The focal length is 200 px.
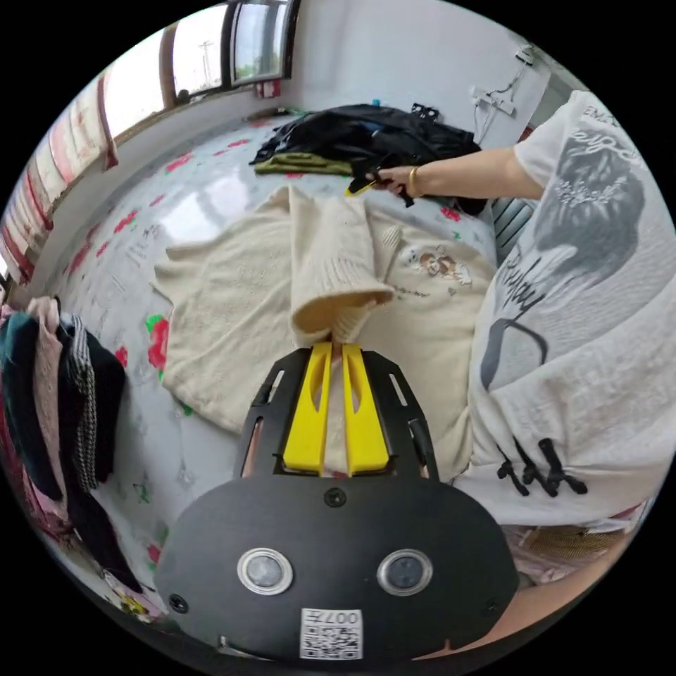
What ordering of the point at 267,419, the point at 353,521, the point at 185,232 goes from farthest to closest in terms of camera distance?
the point at 185,232 > the point at 267,419 > the point at 353,521

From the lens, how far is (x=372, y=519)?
40 mm

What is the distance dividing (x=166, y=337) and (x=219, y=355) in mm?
161

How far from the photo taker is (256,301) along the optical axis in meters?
0.360

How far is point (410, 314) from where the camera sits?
391mm

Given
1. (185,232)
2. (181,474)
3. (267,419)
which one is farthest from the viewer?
(185,232)

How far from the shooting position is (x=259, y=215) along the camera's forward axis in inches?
17.31

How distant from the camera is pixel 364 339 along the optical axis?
1.146ft

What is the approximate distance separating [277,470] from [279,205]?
59.6 cm

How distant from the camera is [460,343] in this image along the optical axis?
38.4 cm

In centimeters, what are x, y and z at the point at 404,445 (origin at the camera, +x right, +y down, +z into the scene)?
(2.4, 3.8, 6.6)

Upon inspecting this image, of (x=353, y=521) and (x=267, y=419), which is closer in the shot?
(x=353, y=521)

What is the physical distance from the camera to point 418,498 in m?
0.045

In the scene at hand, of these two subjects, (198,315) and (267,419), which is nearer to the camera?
(267,419)

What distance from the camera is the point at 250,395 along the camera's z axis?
12.30 inches

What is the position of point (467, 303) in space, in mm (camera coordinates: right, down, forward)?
(304, -96, 410)

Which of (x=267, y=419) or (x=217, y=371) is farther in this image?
(x=217, y=371)

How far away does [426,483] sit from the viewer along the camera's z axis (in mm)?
49

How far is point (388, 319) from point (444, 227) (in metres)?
0.436

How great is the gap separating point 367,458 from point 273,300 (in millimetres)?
351

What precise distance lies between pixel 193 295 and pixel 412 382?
1.567 ft

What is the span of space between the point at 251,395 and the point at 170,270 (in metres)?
0.378

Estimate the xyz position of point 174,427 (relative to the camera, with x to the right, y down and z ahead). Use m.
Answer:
(-0.314, 0.158, 0.280)
